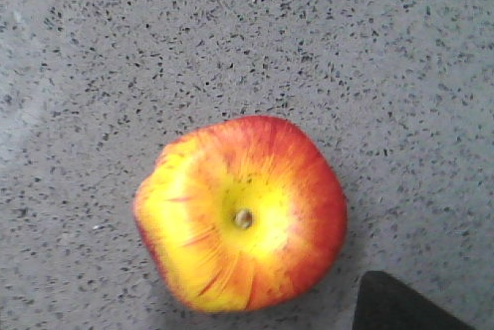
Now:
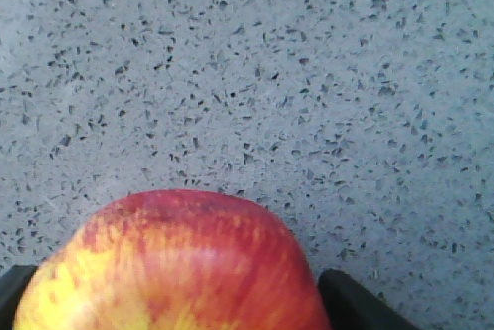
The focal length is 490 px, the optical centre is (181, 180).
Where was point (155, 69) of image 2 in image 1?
[153, 78]
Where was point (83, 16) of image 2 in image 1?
[101, 57]
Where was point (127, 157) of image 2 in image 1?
[148, 139]
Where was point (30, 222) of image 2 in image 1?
[92, 197]
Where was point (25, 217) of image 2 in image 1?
[88, 194]
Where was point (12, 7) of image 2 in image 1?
[57, 61]
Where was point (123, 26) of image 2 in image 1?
[127, 57]
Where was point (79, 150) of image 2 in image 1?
[115, 141]
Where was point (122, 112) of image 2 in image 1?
[138, 110]
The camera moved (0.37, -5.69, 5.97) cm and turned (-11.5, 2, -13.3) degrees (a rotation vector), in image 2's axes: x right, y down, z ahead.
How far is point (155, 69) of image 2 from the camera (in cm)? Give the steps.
Same point in image 1: (153, 78)
Lens distortion: small
Without the rotation = (153, 78) rotated by (11.5, -2, 13.3) degrees = (171, -36)
Shift in y = -36 - 69 = -105 px
Pixels from centre = -36 - 180 = -216 px
Depth = (focal length × move down - pixels from centre × move ahead) / shift = (490 × (-5.69) - (-216) × 5.97) / (-105) = (-2788.1 - (-1289.52)) / (-105) = -1498.58 / (-105) = 14.3 cm
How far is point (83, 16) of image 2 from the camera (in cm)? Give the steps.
Same point in image 1: (101, 57)
Lens distortion: small
Without the rotation = (101, 57) rotated by (11.5, -2, 13.3) degrees = (122, -74)
Shift in y = -74 - 16 = -90 px
Pixels from centre = -74 - 180 = -254 px
Depth = (focal length × move down - pixels from centre × move ahead) / shift = (490 × (-5.69) - (-254) × 5.97) / (-90) = (-2788.1 - (-1516.38)) / (-90) = -1271.72 / (-90) = 14.1 cm
